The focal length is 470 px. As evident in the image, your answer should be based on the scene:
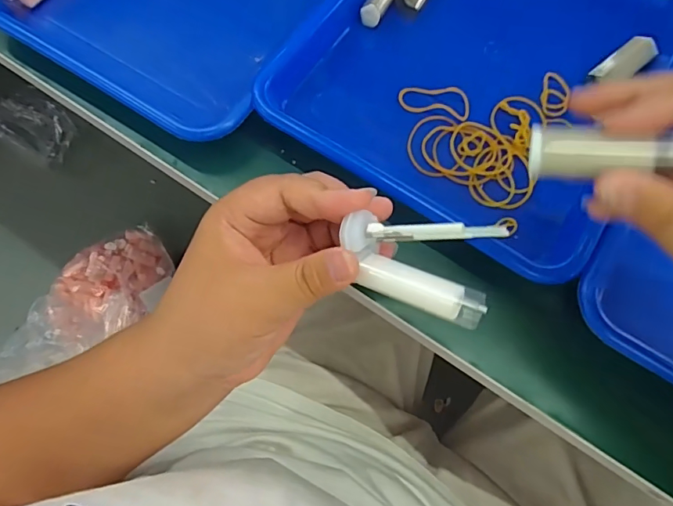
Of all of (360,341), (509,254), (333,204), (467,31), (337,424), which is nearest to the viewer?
(333,204)

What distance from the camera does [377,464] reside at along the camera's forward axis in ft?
1.354

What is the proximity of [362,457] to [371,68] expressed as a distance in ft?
1.057

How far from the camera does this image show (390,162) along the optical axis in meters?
0.327

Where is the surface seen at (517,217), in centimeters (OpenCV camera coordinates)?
(12.3, -2.4, 31.2)

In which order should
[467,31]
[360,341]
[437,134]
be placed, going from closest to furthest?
[437,134] → [467,31] → [360,341]

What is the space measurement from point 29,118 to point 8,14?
0.936 metres

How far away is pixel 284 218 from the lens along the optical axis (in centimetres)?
24.1

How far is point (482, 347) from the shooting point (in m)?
0.353

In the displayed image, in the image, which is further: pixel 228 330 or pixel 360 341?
pixel 360 341

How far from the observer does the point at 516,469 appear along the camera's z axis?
17.77 inches

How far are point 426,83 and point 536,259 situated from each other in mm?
154

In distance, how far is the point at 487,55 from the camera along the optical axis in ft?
1.176

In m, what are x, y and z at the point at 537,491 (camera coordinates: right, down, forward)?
(0.187, 0.221, 0.438)

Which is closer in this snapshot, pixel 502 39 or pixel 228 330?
pixel 228 330

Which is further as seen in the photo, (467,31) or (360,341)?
(360,341)

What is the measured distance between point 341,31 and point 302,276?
219 mm

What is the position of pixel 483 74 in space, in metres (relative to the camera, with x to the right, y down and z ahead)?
(0.113, -0.138, 0.351)

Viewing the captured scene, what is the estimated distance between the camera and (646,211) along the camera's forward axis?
18.8 centimetres

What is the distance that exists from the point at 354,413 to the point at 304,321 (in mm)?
105

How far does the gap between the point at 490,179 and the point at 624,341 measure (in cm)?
13.0

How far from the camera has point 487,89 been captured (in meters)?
0.346

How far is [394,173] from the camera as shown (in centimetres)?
32.6
